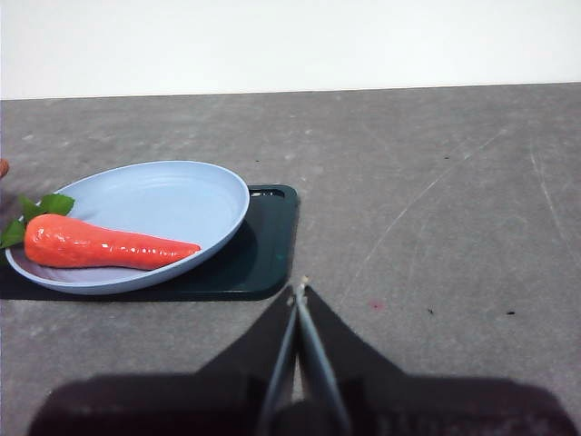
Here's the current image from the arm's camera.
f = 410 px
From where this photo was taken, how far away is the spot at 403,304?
11.3 in
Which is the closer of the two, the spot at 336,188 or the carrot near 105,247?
the carrot near 105,247
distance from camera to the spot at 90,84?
30.2 in
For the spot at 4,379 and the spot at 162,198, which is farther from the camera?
the spot at 162,198
